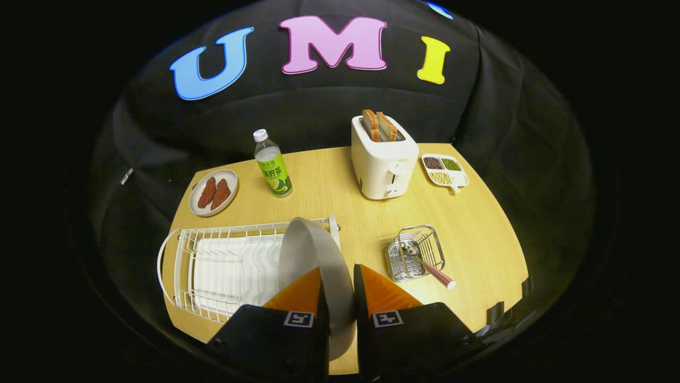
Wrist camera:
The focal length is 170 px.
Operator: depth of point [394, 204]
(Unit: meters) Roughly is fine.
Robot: 0.44m.
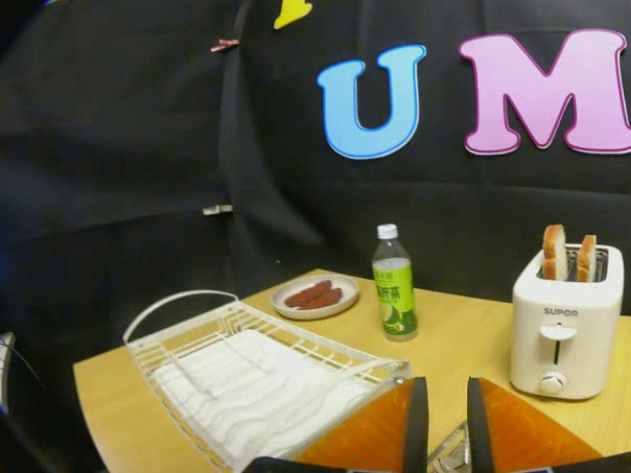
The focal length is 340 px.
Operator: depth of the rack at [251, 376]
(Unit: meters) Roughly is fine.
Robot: 0.49m.
